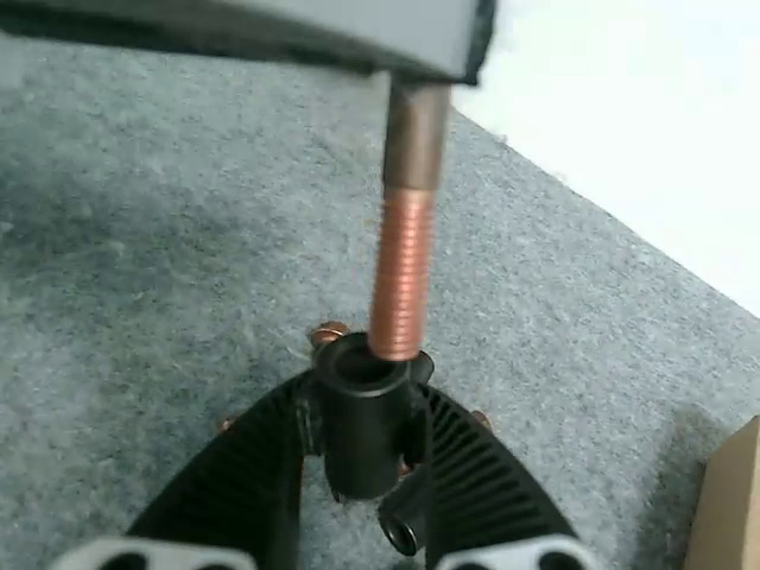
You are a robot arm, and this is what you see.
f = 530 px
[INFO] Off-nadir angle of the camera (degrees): 49
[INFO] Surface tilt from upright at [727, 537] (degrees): 2
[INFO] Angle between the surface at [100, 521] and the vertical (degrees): 90
